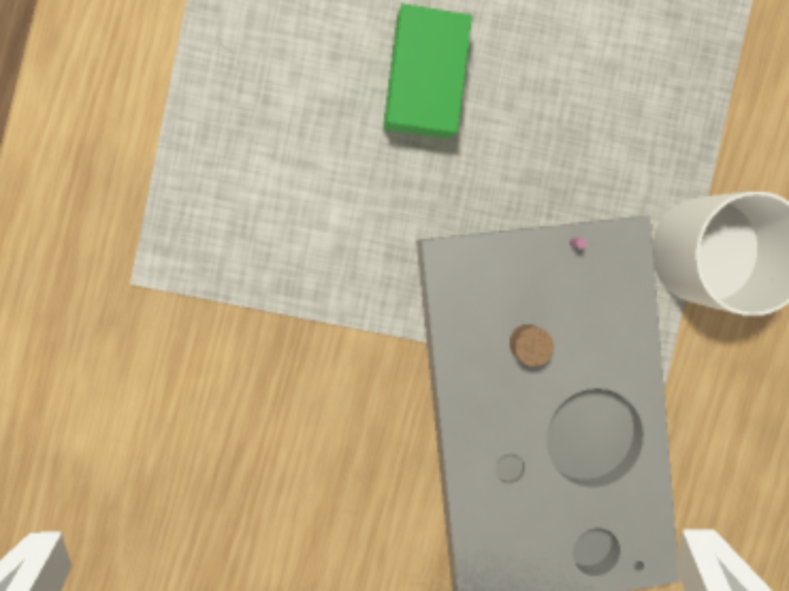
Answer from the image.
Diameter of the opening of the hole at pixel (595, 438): 2.0 inches
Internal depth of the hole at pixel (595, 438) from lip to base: 0.5 inches
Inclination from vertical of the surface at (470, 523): 90°
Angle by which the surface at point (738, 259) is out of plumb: 90°
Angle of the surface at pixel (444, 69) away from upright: 90°
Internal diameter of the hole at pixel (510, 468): 0.6 inches
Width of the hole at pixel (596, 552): 1.0 inches
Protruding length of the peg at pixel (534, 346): 0.5 inches
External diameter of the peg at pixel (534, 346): 0.7 inches
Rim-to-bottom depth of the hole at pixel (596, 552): 0.5 inches
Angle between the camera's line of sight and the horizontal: 83°
